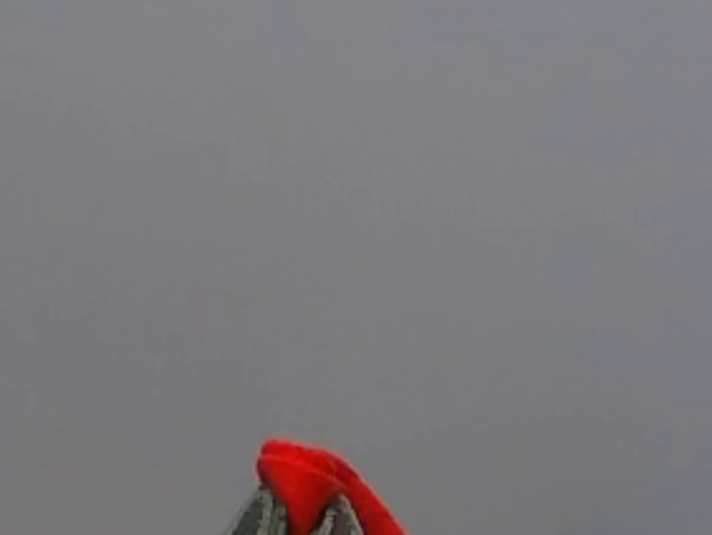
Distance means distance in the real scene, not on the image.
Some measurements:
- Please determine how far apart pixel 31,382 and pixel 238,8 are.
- 27.6 centimeters
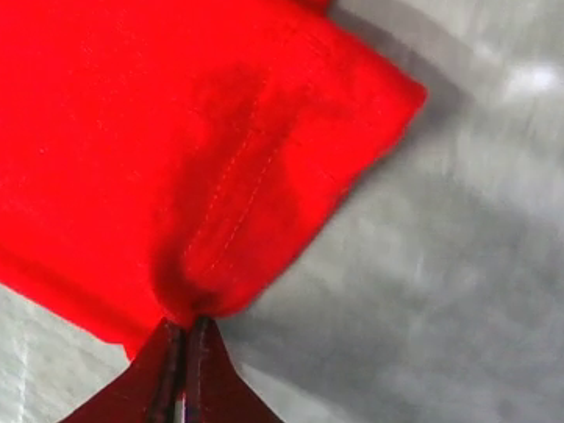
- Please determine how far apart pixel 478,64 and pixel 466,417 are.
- 7.4 centimeters
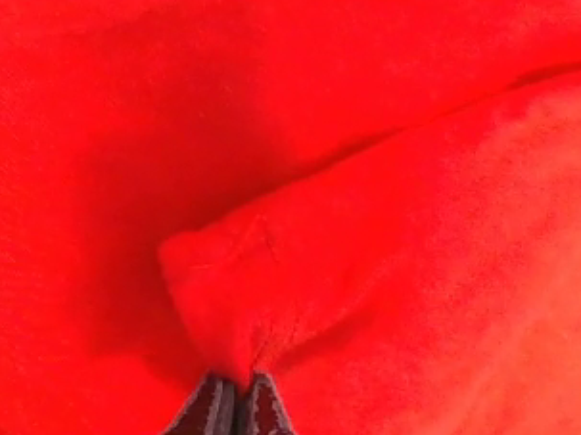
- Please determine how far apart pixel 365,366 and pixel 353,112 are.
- 5.7 centimeters
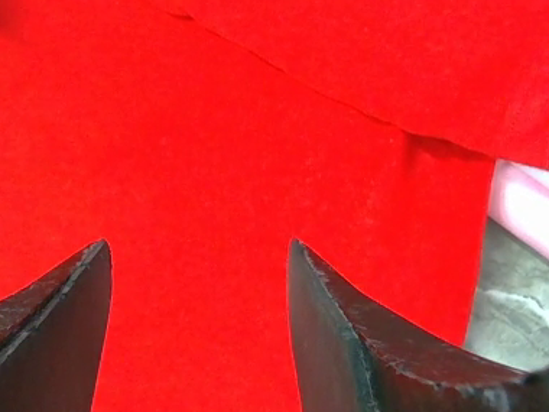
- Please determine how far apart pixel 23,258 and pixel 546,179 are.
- 27.8 centimeters
